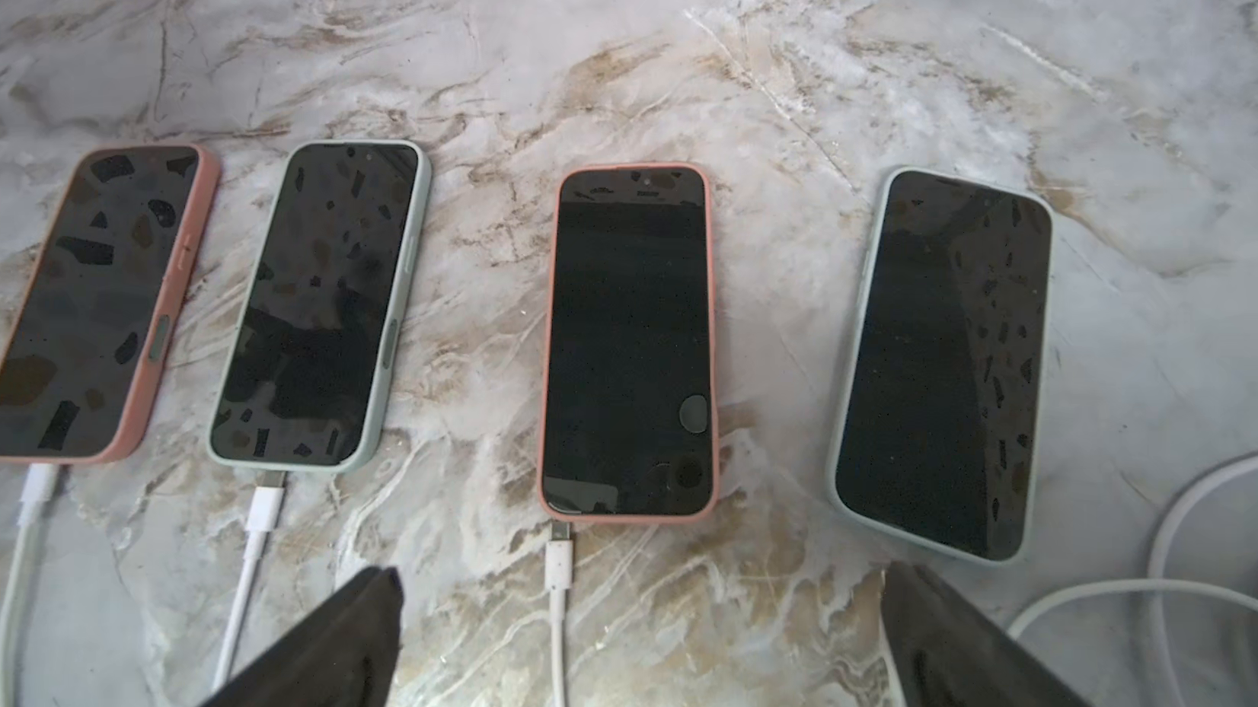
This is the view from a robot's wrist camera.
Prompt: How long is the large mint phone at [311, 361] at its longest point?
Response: About 147 millimeters

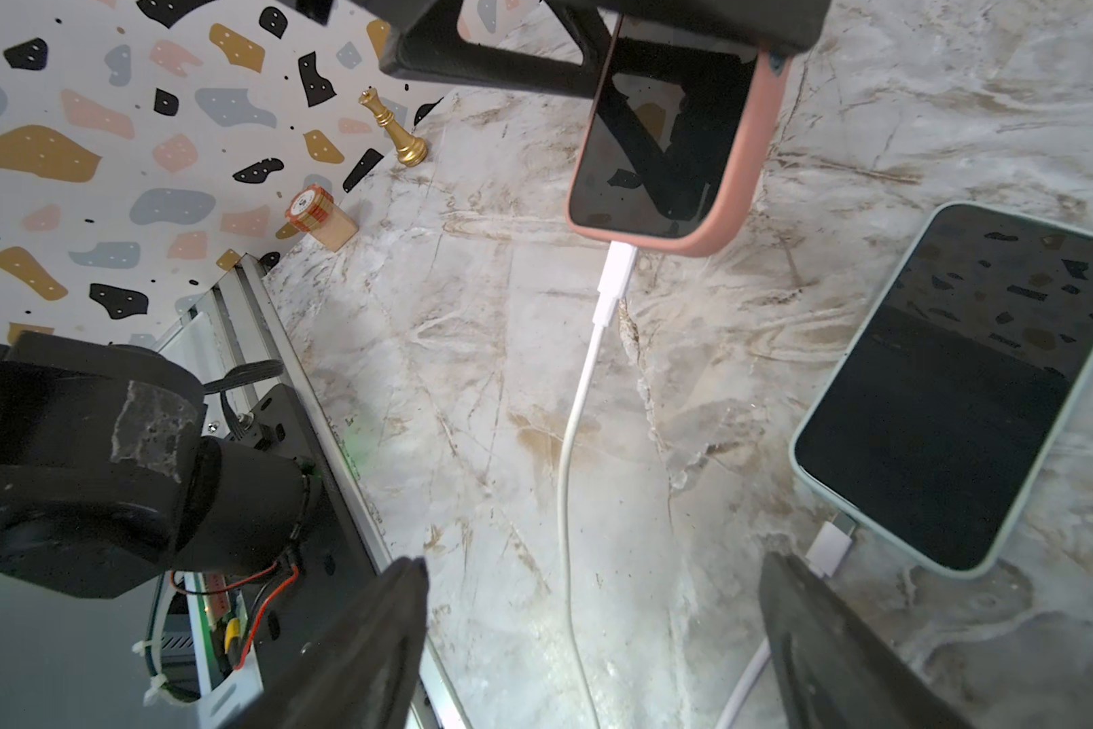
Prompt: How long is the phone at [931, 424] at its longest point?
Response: About 147 millimeters

